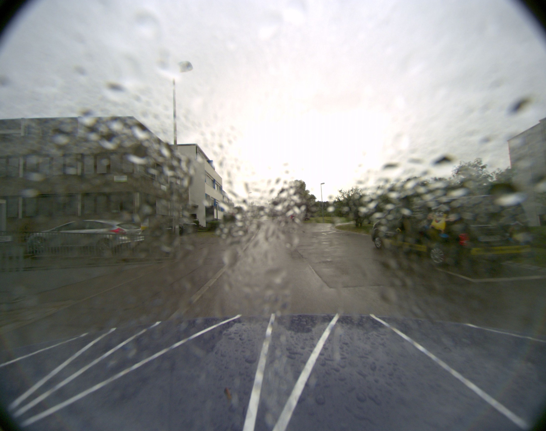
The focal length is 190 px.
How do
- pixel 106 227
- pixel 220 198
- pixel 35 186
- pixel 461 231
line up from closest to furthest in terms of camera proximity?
pixel 461 231 < pixel 106 227 < pixel 35 186 < pixel 220 198

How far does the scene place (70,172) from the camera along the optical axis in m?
18.8

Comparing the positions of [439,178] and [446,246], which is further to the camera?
[439,178]

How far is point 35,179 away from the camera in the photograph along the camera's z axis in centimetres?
1503

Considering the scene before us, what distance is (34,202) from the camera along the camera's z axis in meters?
15.7

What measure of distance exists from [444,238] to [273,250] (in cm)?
635

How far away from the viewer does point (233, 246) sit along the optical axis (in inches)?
426

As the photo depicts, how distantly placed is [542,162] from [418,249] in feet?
71.1

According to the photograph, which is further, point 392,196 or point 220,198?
point 220,198

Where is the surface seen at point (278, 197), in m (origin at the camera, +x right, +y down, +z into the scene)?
(1.56, -7.54, 71.48)

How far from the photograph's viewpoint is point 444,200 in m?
9.28

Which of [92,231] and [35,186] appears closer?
[92,231]

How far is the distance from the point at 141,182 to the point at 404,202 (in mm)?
18955

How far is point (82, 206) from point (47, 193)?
2.72 metres

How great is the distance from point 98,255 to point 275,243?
8.37 m

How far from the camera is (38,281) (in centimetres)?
671

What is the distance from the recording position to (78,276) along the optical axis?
22.2 ft

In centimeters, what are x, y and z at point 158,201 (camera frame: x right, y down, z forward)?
(-1106, -152, 1837)

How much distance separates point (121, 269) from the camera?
684 centimetres

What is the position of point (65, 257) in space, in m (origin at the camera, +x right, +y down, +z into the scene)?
(-8.51, 1.64, 7.83)

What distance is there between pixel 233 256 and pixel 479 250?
302 inches

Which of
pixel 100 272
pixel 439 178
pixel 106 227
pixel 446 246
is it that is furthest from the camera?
pixel 439 178

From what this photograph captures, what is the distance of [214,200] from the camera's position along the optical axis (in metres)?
30.9
